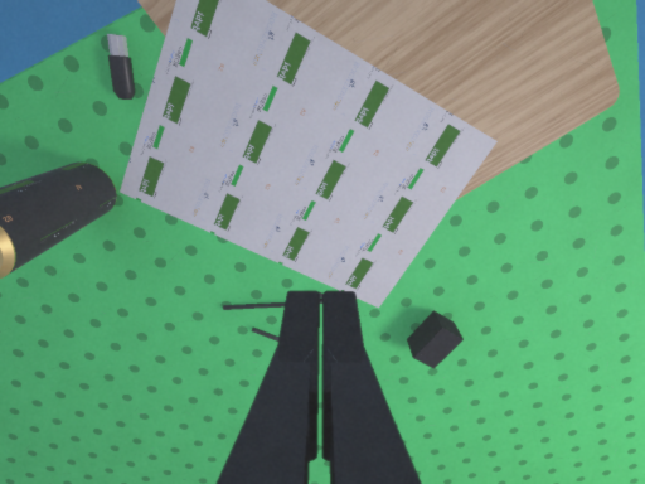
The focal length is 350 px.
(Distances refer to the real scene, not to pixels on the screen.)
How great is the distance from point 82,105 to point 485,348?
497mm

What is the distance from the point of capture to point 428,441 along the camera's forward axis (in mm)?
500

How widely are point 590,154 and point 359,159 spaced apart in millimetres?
218

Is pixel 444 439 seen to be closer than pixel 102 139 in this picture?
No

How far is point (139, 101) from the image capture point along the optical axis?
309mm

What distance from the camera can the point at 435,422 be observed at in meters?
0.484

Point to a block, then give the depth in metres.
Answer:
[433, 339], 0.382 metres

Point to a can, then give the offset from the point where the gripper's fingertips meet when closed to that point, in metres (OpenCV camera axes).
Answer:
[49,211], offset (-0.199, -0.046, 0.151)

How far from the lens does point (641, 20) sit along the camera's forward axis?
3.595 feet

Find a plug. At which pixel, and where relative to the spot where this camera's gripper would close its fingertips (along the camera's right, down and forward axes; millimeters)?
(121, 67), offset (-164, -166, 181)

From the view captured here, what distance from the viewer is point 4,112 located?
12.26 inches

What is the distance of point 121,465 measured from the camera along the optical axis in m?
0.516

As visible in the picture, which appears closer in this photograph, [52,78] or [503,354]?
[52,78]

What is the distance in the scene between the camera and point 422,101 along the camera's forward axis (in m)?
0.310

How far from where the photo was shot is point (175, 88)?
0.304 m

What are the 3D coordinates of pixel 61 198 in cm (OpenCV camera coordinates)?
(-20.1, -3.3, 27.0)

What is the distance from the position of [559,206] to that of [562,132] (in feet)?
0.240

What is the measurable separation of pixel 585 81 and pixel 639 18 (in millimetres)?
1228

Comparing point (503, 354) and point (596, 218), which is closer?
point (596, 218)

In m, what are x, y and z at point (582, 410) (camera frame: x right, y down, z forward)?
(0.354, 0.229, 0.476)
